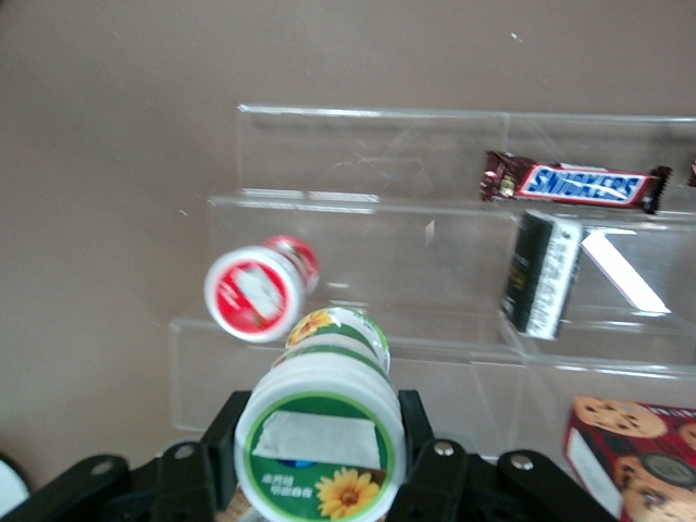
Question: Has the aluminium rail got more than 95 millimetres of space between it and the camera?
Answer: no aluminium rail in view

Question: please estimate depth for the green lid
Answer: 124 millimetres

